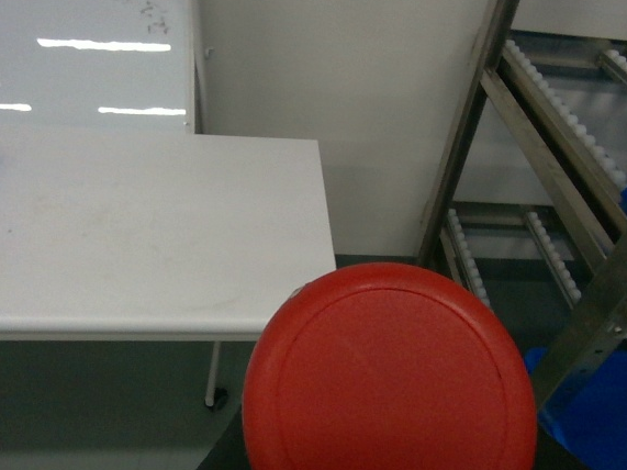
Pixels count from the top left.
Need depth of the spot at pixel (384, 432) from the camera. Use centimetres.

6.3

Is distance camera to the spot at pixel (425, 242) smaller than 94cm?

no

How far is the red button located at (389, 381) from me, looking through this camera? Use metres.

0.064

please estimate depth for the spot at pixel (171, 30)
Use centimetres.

86.1

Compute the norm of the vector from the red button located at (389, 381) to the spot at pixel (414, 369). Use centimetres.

0.4

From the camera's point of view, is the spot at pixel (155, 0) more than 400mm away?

yes

